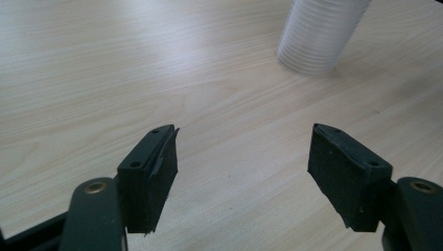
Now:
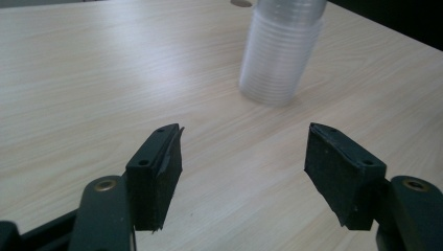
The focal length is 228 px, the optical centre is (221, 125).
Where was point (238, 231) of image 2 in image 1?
[280, 195]
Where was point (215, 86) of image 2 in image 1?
[249, 55]
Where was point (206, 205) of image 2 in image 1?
[246, 168]
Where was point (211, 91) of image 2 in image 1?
[245, 60]
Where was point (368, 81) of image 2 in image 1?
[410, 55]
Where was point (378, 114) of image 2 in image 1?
[421, 90]
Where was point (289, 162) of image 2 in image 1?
hidden
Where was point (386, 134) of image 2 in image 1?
[430, 110]
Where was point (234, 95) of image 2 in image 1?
[269, 65]
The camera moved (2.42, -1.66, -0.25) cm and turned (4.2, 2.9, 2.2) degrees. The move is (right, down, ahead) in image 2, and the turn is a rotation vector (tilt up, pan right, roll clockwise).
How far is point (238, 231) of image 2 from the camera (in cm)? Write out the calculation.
In image 1: (280, 195)
Lens distortion: small
With the camera's turn undone = (280, 195) rotated by (-4.2, -2.9, -2.2) degrees = (272, 211)
Shift in x = 272 − 238 = 34 px
Pixels from centre = 272 − 221 = 51 px
Depth = (focal length × move right − pixels from centre × move ahead) ÷ shift = (228 × 2.42 − 51 × (-0.25)) ÷ 34 = (551.76 − (-12.75)) ÷ 34 = 564.51 ÷ 34 = 16.6 cm
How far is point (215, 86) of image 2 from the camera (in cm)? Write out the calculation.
In image 1: (249, 55)
Lens distortion: small
With the camera's turn undone = (249, 55) rotated by (-4.2, -2.9, -2.2) degrees = (235, 72)
Shift in x = 235 − 215 = 20 px
Pixels from centre = 235 − 221 = 14 px
Depth = (focal length × move right − pixels from centre × move ahead) ÷ shift = (228 × 2.42 − 14 × (-0.25)) ÷ 20 = (551.76 − (-3.5)) ÷ 20 = 555.26 ÷ 20 = 27.8 cm
